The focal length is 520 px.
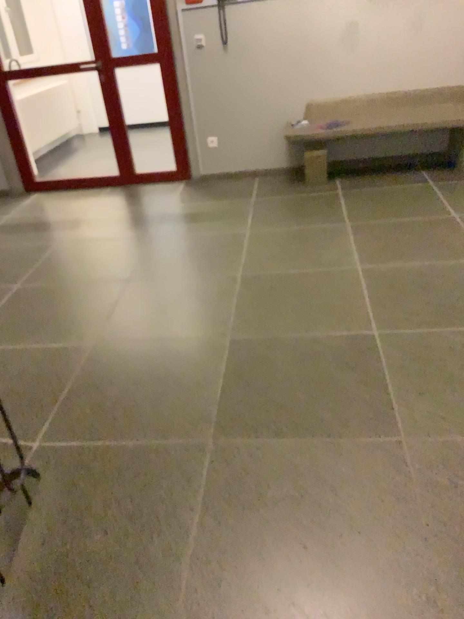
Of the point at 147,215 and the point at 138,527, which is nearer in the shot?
the point at 138,527

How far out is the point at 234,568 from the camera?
4.83 feet

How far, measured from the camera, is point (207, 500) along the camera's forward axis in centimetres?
169

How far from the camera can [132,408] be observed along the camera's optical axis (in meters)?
2.14

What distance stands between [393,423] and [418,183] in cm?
274

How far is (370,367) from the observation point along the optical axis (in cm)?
218

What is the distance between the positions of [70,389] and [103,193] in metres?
2.88

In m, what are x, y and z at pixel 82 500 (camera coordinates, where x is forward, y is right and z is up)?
(1.75, -0.50, -0.67)

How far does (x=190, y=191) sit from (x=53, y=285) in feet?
5.84

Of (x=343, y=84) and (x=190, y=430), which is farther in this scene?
(x=343, y=84)

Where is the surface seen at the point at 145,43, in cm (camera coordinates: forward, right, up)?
(454, -75, 227)

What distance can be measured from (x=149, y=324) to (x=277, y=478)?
122cm

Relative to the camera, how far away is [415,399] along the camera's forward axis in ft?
6.51

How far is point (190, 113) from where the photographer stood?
15.1ft

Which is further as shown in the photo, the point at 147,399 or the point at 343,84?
the point at 343,84

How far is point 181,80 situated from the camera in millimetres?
4473

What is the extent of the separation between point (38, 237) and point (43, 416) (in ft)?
7.33

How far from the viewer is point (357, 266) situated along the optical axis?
300cm

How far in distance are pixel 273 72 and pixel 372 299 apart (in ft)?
8.46

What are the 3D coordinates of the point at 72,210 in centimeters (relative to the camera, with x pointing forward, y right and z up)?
(448, -137, 80)

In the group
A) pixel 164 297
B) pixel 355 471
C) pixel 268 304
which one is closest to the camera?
pixel 355 471

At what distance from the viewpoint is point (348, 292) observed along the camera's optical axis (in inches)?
108

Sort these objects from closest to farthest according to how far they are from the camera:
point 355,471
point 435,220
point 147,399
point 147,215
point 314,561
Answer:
1. point 314,561
2. point 355,471
3. point 147,399
4. point 435,220
5. point 147,215
